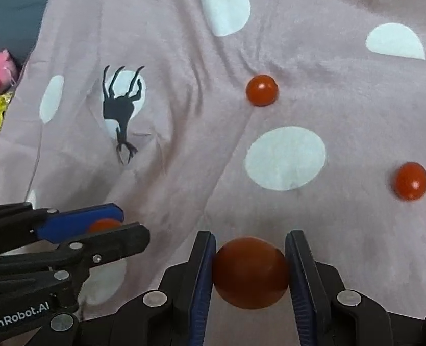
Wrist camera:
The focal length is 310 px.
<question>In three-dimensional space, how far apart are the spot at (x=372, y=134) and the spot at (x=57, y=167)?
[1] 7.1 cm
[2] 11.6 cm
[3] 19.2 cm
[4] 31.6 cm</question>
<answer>[4]</answer>
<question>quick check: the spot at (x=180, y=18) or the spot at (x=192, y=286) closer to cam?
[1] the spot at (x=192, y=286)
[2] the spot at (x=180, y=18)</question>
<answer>[1]</answer>
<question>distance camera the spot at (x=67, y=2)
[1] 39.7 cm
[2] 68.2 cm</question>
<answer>[1]</answer>
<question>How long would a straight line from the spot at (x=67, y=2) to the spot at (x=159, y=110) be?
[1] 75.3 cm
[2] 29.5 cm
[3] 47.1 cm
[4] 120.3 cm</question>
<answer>[2]</answer>
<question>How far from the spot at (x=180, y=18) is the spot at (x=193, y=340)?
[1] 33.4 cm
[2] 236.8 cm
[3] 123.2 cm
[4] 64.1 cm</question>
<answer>[1]</answer>
